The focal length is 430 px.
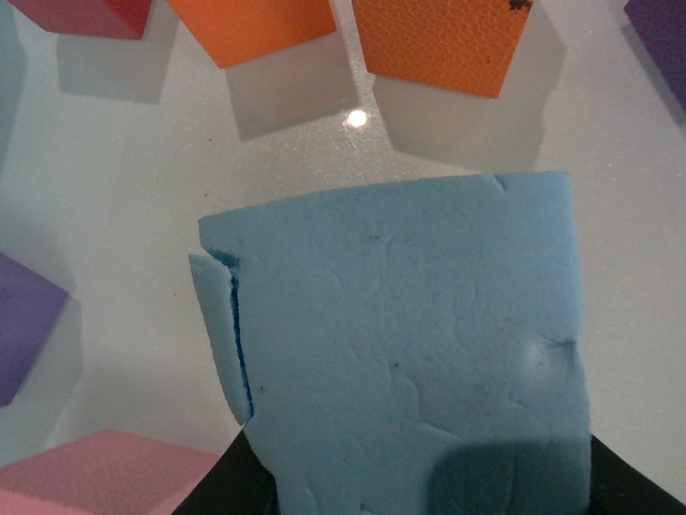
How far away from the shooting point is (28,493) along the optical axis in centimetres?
13.2

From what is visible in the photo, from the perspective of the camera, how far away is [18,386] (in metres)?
0.208

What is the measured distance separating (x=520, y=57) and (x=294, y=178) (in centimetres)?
11.3

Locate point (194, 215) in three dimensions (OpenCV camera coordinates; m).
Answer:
(-0.071, -0.023, 0.203)

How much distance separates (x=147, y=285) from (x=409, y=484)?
0.176 meters

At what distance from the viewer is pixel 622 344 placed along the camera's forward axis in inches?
6.62

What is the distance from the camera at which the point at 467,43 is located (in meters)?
0.155

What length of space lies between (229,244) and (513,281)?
44mm

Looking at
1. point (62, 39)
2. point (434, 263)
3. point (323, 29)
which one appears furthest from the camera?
point (62, 39)

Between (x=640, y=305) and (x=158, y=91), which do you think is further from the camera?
(x=158, y=91)

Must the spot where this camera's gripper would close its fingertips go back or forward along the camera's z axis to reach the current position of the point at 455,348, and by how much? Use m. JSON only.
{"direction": "back", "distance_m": 0.038}

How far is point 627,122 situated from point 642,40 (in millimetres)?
36

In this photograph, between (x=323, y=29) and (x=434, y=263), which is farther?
(x=323, y=29)

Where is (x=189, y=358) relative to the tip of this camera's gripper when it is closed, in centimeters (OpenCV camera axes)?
(-7.8, 2.1, 9.3)

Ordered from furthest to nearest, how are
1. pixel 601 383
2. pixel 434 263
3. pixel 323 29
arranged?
pixel 323 29 → pixel 601 383 → pixel 434 263

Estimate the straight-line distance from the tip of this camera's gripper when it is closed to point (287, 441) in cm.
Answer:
4.0

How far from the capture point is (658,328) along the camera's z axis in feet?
0.546

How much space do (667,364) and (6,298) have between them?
0.271 meters

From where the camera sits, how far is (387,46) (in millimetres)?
173

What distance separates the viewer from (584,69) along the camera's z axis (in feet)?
0.594

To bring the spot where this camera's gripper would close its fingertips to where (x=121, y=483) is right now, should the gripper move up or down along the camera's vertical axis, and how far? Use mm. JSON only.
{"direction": "down", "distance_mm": 52}

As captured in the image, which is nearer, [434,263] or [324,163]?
[434,263]

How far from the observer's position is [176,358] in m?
0.194

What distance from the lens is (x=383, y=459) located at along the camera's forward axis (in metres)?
0.062

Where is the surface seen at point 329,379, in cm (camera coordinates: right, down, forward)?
(-0.2, 1.7, 6.4)

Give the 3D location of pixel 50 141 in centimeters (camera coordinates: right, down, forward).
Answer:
(-15.4, -6.4, 22.3)
